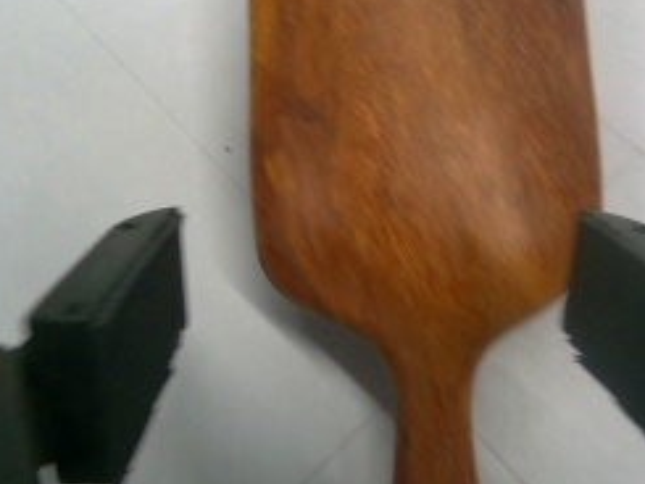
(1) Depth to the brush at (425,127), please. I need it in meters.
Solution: roughly 0.127 m
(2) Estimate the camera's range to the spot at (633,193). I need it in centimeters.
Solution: roughly 16.4 cm
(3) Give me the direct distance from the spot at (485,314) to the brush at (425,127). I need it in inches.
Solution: roughly 1.7 in
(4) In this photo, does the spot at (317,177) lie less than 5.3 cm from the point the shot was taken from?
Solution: no
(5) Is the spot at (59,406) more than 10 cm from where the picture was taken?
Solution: no
